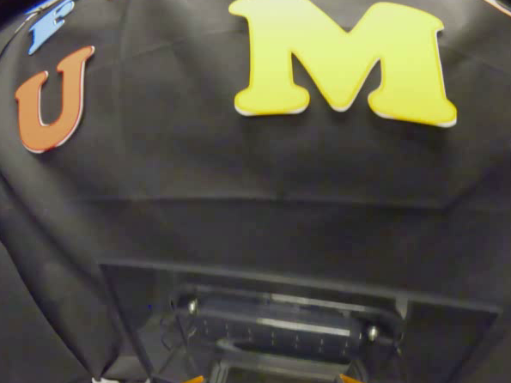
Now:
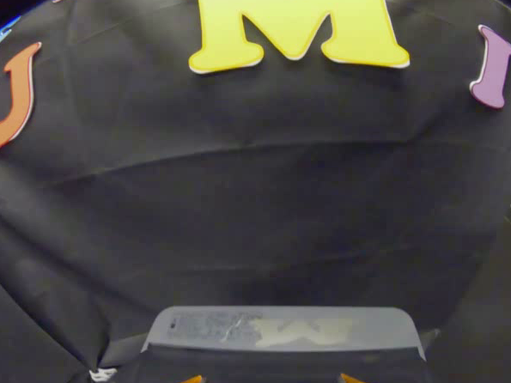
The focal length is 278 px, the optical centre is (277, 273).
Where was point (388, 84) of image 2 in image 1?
[431, 143]
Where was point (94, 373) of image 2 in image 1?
[97, 382]
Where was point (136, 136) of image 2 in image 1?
[176, 171]
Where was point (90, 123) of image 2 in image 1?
[133, 148]
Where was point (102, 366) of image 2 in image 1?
[106, 376]
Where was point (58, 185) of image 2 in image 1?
[95, 203]
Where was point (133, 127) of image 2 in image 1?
[174, 161]
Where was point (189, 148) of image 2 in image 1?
[226, 191]
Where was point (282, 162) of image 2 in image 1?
[316, 218]
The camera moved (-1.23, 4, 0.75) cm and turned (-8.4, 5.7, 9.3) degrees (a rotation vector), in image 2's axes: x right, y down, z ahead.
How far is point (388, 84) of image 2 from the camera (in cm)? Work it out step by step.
Match in image 1: (431, 143)
Lens distortion: too large to triangulate
Estimated depth ≈ 34.5 cm
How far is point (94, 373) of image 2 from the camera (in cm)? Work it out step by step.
Match in image 1: (97, 382)
Lens distortion: too large to triangulate
Estimated depth ≈ 88.8 cm
